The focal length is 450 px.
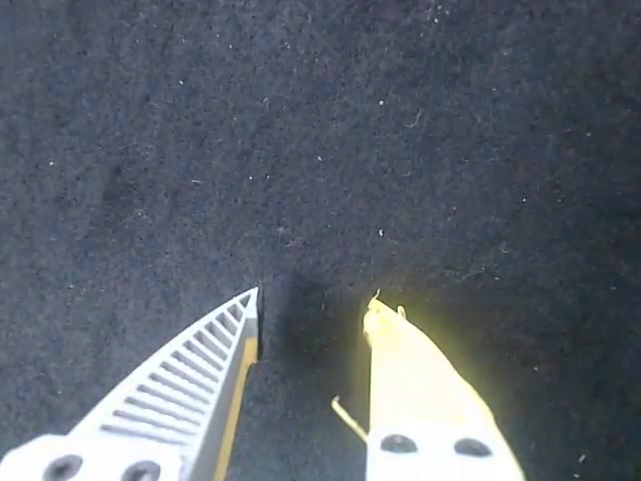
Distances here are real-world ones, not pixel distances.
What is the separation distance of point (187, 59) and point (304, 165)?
52mm

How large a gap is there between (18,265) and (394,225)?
12.3 centimetres

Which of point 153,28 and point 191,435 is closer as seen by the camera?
point 191,435

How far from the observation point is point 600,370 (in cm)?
12.8

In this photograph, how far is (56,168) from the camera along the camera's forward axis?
151 mm

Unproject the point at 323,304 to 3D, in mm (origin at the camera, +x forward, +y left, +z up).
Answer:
(138, -4, -21)

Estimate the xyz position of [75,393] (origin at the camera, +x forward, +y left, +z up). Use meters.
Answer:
(0.146, 0.074, -0.050)

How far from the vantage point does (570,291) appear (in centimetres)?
13.0

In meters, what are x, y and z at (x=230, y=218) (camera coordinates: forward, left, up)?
(0.143, 0.024, 0.005)

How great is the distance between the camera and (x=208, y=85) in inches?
5.75

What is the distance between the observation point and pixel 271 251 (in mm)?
141

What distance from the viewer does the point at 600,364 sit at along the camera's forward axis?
0.419 feet

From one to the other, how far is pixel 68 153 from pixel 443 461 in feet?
0.466

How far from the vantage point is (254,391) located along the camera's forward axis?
0.457 ft

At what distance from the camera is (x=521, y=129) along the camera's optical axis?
0.134 metres

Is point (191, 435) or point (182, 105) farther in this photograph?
point (182, 105)

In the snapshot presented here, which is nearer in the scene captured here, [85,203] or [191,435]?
[191,435]

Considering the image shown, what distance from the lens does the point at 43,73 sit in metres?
0.154

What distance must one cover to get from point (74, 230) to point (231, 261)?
5.4 centimetres

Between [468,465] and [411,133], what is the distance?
9.4 centimetres

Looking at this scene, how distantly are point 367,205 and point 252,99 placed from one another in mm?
49
